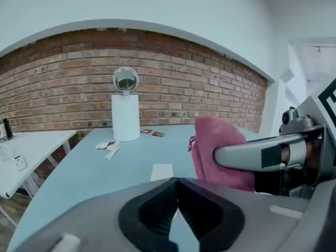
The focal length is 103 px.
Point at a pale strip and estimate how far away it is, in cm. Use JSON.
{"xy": [161, 171], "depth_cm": 28.4}
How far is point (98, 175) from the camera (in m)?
0.233
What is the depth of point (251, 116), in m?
1.211
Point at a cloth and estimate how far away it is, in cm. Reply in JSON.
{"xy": [207, 140], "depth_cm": 13.7}
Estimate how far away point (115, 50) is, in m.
0.529
